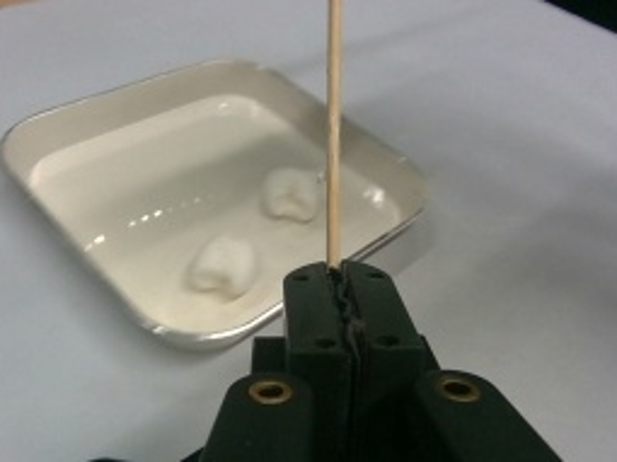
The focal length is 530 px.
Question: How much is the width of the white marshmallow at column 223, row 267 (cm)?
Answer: 2.5 cm

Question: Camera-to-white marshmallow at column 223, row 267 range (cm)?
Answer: 21.3 cm

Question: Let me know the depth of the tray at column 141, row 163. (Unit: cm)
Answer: 25.3 cm

